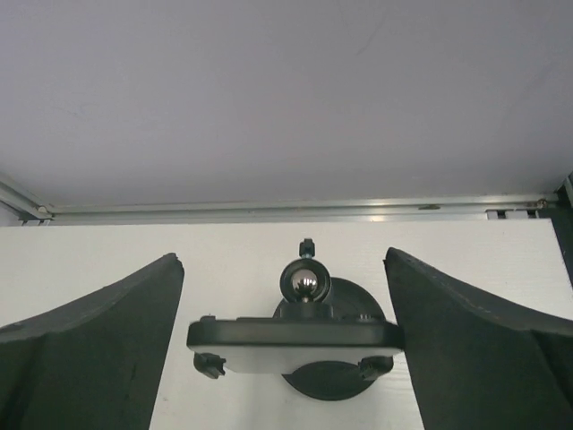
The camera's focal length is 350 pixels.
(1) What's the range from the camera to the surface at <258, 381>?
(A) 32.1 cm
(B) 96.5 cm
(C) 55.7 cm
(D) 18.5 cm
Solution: A
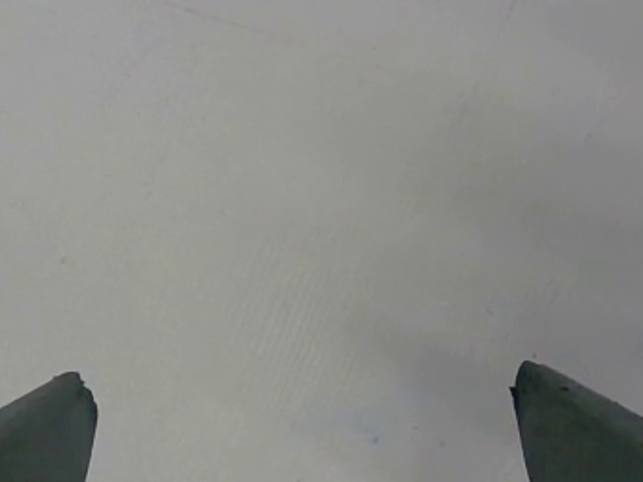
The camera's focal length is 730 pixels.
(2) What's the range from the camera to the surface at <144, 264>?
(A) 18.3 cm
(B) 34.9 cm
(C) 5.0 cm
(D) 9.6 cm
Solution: B
